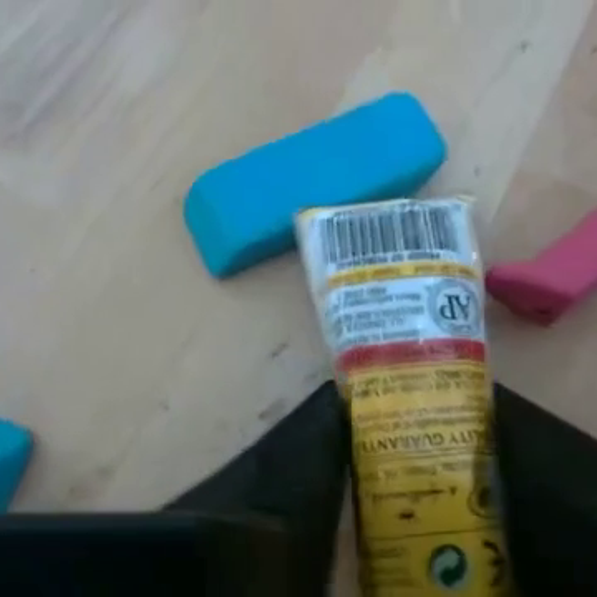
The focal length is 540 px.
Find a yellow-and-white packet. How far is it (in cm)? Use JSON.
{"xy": [393, 315], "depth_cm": 8.3}
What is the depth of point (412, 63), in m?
0.123
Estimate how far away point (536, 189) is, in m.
0.113
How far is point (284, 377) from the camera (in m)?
0.103
